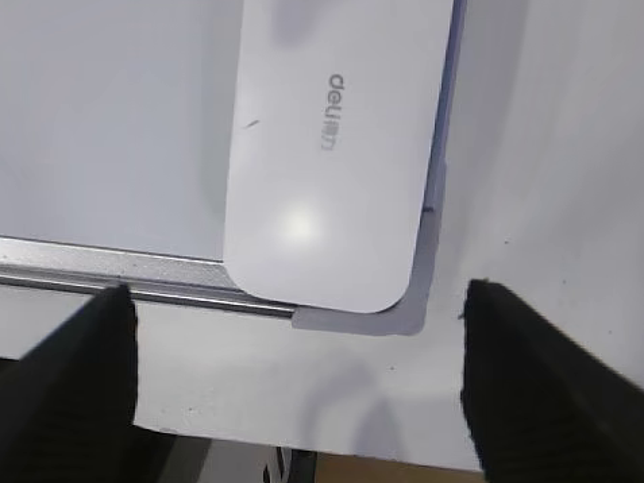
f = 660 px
Report the depth value at the surface at x=353, y=244. No need to be exact.
8 inches
How much distance separates the camera from the surface at x=339, y=387? No need to be exact.
11 inches
When you look at this photo, can you tell me which of the two, the surface at x=66, y=309 or the surface at x=272, y=80, is positioned farther away from the camera that took it?
The surface at x=66, y=309
The surface at x=641, y=466 or the surface at x=609, y=211, which one's closer?
The surface at x=641, y=466
From where this photo was taken, how far away is the surface at x=305, y=356? No need to be exact.
11 inches
how far away is the surface at x=272, y=80 from the surface at x=66, y=309
No need to be exact.
5 inches
